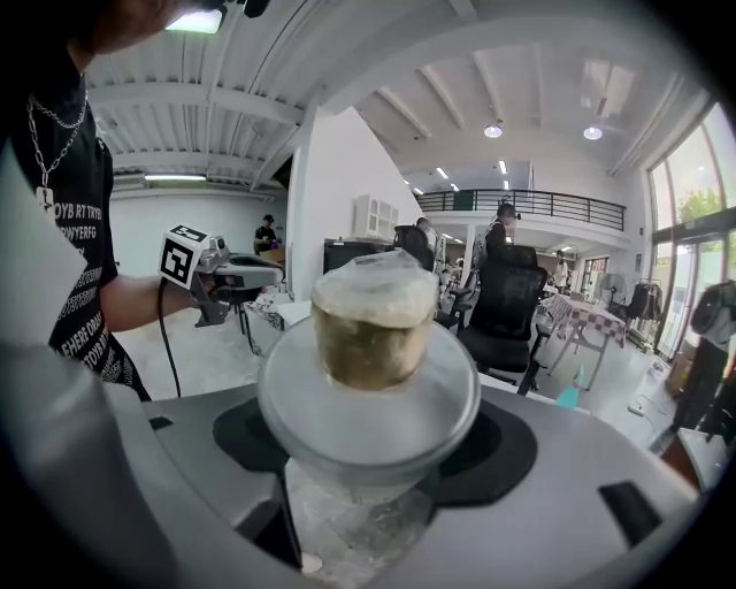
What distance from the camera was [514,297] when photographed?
114.2 centimetres

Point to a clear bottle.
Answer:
(370,329)

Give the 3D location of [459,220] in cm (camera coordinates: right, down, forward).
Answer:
(333.8, -271.2, 577.3)

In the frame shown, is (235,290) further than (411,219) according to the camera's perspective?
No

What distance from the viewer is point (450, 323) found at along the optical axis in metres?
1.332

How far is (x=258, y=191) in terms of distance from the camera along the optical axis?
362.1 cm

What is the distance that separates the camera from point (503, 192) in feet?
15.852

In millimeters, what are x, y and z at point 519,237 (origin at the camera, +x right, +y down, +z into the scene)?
(5020, -1869, 4626)

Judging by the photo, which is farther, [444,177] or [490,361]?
[444,177]

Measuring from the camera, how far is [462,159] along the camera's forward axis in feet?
17.755

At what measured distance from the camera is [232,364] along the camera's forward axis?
1.633 m

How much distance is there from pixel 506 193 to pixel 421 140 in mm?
3822

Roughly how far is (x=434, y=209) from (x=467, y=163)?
7.967 ft

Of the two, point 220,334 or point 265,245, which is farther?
point 265,245

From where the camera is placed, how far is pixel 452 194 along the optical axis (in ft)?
19.553

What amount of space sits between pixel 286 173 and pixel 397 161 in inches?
229.57

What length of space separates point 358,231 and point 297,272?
1.674 m

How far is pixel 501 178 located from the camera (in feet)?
18.043
